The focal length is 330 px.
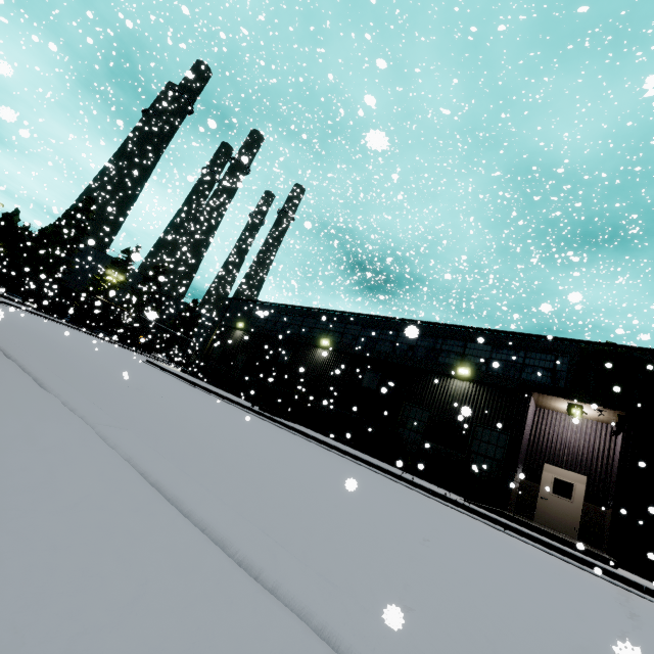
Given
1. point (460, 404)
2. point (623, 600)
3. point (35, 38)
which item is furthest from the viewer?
point (460, 404)

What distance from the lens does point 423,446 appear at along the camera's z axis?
15.8m

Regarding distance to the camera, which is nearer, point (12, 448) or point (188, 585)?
point (188, 585)

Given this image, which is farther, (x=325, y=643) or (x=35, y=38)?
(x=35, y=38)

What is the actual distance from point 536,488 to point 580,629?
43.5 ft

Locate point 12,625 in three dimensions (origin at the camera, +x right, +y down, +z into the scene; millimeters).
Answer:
(-736, 700, 766)

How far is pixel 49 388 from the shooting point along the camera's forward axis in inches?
124

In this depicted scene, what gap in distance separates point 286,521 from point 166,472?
1.46 m

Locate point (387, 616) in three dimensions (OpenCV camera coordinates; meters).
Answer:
(0.33, 1.55, 1.75)

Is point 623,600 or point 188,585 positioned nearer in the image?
point 188,585

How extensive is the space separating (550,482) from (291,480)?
1468 centimetres

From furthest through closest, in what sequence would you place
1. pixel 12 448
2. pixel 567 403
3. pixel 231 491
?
pixel 567 403, pixel 231 491, pixel 12 448

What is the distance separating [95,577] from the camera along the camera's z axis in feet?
3.41

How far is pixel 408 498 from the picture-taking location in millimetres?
8750

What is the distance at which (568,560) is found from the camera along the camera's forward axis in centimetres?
889

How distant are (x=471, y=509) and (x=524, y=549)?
2.67 meters

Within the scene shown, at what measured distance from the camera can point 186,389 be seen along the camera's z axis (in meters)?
15.0

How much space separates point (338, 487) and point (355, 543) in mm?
2846

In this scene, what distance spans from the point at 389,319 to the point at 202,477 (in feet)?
57.2

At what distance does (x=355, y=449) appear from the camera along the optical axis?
57.6ft

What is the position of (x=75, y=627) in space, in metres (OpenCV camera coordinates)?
(-0.65, 0.77, 0.84)

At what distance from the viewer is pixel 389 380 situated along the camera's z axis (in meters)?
18.2

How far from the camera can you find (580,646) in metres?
2.98
